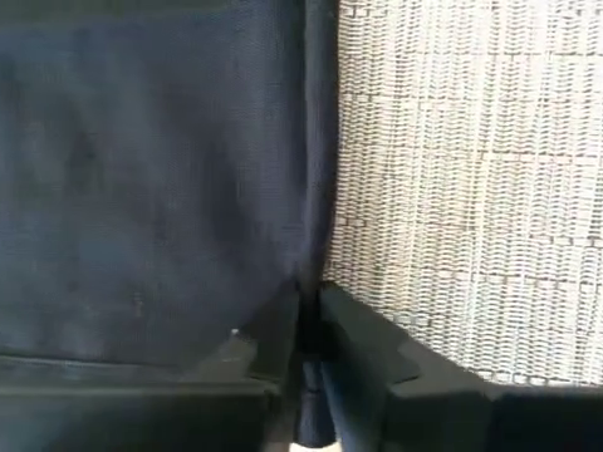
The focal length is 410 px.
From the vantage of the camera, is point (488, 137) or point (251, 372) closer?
point (251, 372)

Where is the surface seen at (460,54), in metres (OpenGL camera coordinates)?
(0.038, 0.042, -0.103)

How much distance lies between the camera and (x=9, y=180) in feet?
0.36

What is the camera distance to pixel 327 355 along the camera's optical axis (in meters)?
0.08

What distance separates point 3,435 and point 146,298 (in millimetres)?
77

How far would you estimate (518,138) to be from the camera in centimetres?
10.2

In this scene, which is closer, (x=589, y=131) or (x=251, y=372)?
(x=251, y=372)

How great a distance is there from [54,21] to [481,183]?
4.73 inches

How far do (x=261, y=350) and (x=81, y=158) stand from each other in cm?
7.8

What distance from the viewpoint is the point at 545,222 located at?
0.10 meters

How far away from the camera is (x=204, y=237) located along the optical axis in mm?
106

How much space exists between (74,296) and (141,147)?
4.7 cm

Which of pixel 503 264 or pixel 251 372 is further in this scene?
pixel 503 264

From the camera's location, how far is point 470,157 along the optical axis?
0.339ft

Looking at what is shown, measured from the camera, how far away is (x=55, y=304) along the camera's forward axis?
110mm

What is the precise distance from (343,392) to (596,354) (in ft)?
0.23

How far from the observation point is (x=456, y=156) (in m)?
0.10

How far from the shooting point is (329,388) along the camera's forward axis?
0.272ft

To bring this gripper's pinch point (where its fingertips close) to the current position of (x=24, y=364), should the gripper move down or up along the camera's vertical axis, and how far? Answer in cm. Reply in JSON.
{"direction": "down", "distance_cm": 2.1}

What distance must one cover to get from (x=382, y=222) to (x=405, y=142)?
21 millimetres

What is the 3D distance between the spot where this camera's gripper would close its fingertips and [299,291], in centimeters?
1.2

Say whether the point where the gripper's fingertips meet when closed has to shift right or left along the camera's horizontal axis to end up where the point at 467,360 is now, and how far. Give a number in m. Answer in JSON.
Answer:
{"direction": "right", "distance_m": 0.041}

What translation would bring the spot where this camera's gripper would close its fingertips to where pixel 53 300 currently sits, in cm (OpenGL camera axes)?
(-7.1, -0.1, 0.0)

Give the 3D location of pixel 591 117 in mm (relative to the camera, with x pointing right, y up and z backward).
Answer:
(67, 25, -101)

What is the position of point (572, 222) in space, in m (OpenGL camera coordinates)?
(0.064, 0.001, -0.102)
